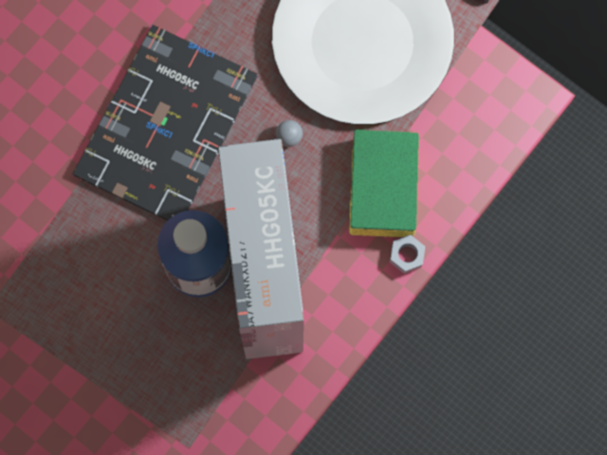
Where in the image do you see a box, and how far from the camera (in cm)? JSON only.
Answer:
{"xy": [262, 248], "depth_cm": 144.6}

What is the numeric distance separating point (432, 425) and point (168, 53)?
103.9 centimetres

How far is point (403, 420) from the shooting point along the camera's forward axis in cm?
253.9

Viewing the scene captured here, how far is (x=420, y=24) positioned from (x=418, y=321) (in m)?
0.950

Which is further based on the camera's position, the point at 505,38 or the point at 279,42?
the point at 505,38

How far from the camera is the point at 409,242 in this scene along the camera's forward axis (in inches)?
64.49

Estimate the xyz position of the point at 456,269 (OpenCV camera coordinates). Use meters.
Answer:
(0.245, 0.067, 2.590)

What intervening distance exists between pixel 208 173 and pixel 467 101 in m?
0.280

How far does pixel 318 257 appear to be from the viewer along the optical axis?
1.651 metres

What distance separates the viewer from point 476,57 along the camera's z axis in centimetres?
169.8

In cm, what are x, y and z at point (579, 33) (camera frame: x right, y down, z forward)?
(42.1, -29.6, 247.5)

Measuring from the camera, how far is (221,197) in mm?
1664

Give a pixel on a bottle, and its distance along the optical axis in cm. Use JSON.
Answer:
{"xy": [194, 253], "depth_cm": 152.3}

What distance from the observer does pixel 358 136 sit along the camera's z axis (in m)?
1.641

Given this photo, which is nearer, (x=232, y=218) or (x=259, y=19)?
(x=232, y=218)

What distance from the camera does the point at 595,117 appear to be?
2.645m

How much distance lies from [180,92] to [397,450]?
1018 millimetres

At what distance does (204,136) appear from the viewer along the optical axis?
1.669 m
